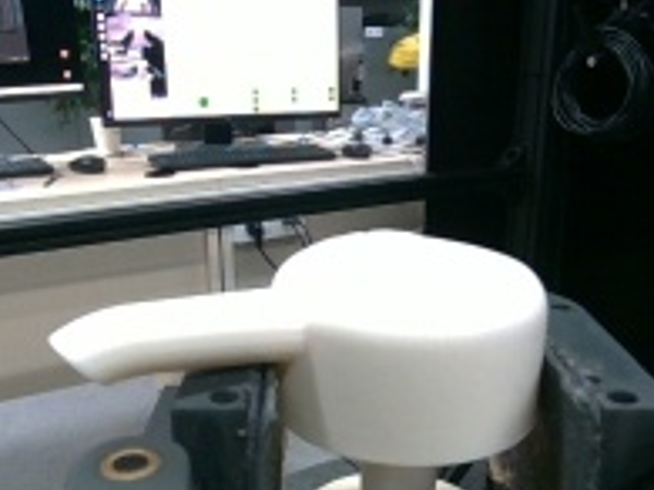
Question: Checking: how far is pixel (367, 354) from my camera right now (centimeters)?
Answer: 8.1 centimeters

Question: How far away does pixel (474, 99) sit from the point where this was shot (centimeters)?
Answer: 131.3 centimeters

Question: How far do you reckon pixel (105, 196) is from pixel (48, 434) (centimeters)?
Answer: 87.6 centimeters

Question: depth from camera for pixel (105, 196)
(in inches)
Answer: 58.0 inches

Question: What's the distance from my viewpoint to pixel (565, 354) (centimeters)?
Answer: 8.8 centimeters

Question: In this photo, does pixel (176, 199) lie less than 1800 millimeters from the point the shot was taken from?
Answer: yes

